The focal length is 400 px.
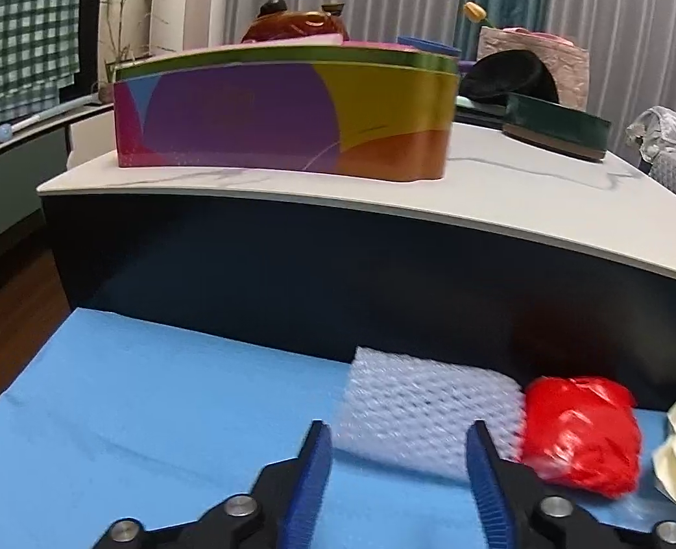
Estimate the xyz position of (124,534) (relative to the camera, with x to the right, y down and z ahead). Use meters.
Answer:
(-0.046, 0.049, 0.060)

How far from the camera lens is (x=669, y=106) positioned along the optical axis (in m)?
1.411

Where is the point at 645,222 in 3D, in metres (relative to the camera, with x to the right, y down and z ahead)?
(0.209, -0.045, 0.216)

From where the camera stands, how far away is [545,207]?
20.7cm

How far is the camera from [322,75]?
0.198 meters

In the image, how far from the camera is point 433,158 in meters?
0.219

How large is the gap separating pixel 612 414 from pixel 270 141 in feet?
0.790

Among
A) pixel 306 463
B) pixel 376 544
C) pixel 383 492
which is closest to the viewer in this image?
pixel 306 463

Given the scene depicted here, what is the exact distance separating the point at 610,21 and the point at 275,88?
208.5 cm

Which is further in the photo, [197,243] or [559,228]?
[197,243]

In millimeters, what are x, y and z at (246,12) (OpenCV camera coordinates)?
(-540, -1418, 1779)

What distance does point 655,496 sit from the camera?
13.6 centimetres

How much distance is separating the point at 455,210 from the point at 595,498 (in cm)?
16.2

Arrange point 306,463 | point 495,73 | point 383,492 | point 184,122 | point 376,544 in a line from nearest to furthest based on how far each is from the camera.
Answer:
point 306,463
point 376,544
point 383,492
point 184,122
point 495,73

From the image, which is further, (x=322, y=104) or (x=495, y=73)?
(x=495, y=73)

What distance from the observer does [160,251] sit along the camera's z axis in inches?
9.26

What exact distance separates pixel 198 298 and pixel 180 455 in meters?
0.102

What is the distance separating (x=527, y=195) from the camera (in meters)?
0.222

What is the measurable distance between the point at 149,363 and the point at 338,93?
192 mm

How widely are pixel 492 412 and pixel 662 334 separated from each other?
115mm

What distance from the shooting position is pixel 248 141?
0.747ft

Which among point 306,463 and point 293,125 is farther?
point 293,125

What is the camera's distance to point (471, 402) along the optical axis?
17.0 cm
